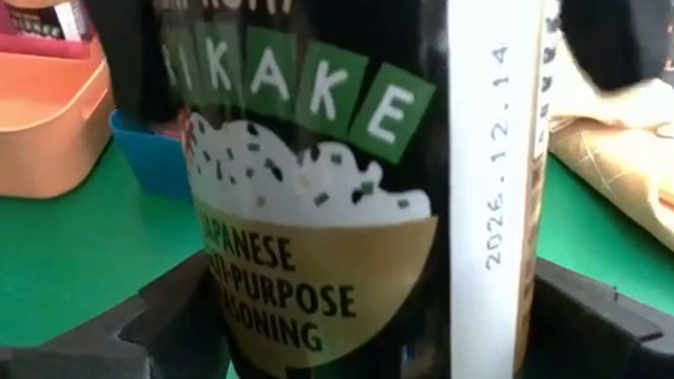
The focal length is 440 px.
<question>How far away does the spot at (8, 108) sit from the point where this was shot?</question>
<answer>Maybe 387 millimetres.</answer>
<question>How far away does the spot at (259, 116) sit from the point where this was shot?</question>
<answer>Maybe 55 millimetres.</answer>
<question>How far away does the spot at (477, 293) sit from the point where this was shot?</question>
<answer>Maybe 65 millimetres.</answer>
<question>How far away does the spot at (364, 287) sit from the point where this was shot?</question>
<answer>Maybe 61 millimetres.</answer>
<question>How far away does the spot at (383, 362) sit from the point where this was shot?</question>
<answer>Maybe 65 millimetres.</answer>
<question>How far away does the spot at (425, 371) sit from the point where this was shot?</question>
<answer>Maybe 66 millimetres.</answer>
